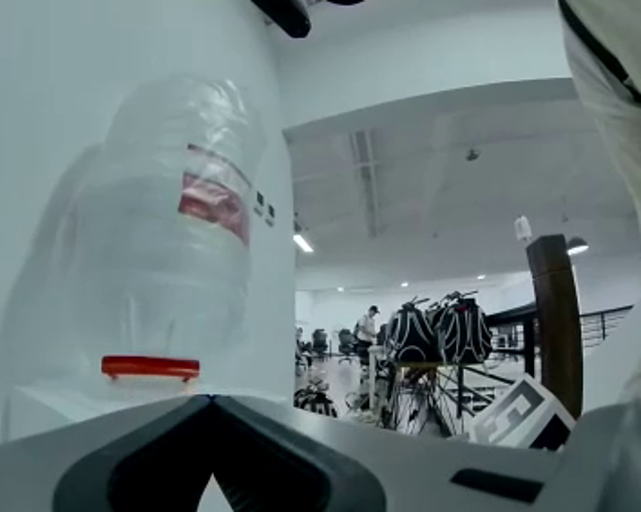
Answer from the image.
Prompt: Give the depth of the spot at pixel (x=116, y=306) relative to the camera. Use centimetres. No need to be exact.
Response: About 25 cm from the camera.

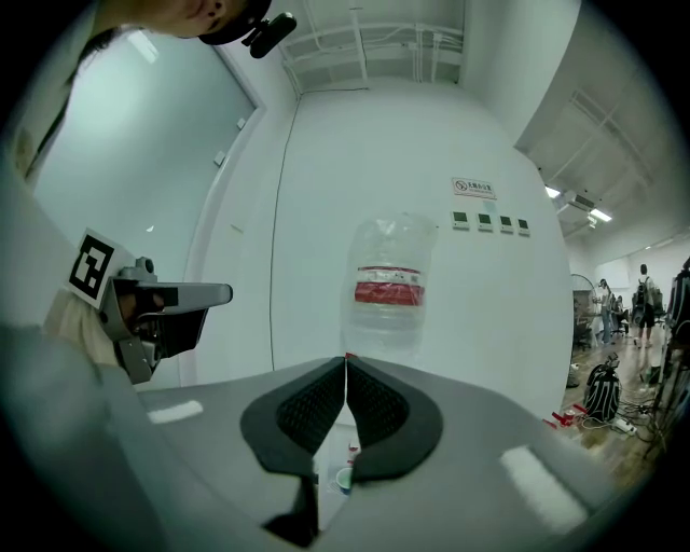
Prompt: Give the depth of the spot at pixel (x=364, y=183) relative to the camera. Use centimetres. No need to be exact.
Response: About 79 cm from the camera.

